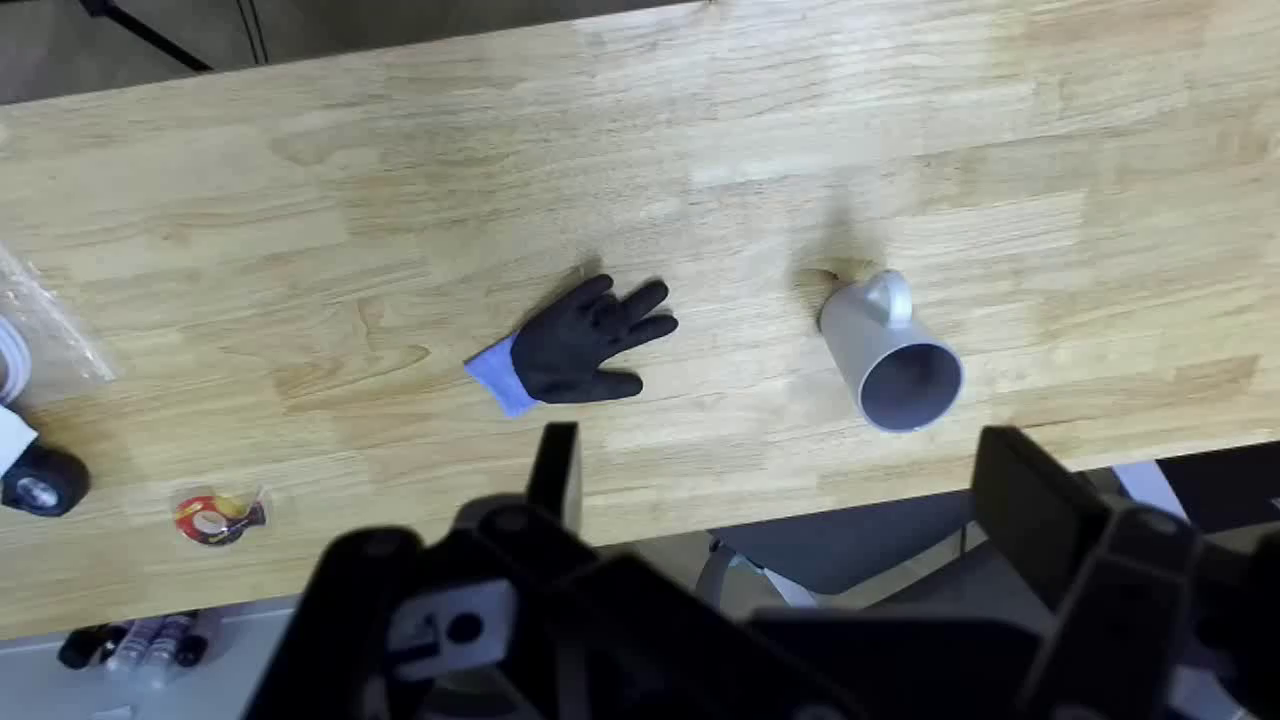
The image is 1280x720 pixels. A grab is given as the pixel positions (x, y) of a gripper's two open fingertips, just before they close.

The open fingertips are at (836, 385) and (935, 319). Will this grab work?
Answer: Yes

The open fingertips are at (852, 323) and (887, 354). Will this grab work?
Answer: Yes

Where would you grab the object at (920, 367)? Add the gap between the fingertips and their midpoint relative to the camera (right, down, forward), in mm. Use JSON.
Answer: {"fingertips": [[840, 389], [940, 327]], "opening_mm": 90, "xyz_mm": [194, -4, 580]}

